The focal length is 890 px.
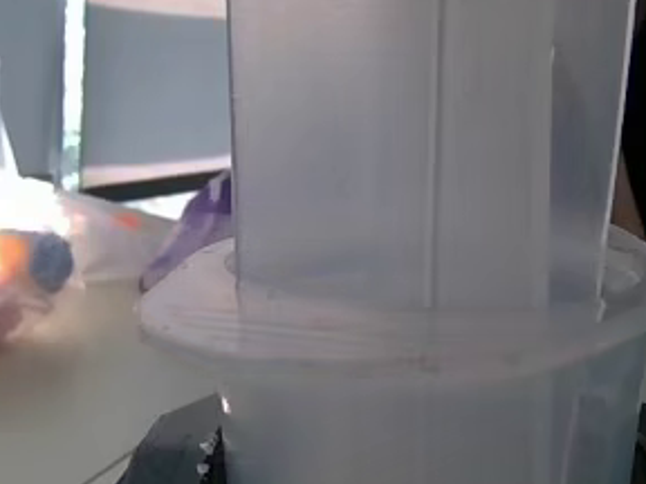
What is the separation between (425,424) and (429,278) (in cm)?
1.2

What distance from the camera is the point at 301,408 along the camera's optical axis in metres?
0.071

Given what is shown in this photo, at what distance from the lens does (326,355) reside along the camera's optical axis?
0.066 metres

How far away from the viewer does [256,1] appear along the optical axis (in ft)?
0.241

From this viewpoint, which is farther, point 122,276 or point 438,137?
point 122,276

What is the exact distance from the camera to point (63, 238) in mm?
526

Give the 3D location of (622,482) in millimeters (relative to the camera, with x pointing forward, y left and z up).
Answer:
(74, -26, -21)

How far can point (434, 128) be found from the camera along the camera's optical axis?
70 millimetres

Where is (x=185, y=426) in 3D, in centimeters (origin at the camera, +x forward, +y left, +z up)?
(8.2, 1.3, -1.7)

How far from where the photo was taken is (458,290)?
0.233 feet

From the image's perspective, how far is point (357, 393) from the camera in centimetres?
6.7

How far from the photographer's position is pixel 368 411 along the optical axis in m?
0.067

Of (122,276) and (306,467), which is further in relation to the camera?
(122,276)

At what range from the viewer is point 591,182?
0.072m

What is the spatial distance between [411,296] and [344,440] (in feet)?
0.042

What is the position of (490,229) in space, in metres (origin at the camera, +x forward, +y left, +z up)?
(0.070, -0.013, 0.001)

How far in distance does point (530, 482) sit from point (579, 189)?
0.078ft

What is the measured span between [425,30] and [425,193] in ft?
0.040

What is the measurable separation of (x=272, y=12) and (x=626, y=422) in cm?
4.4
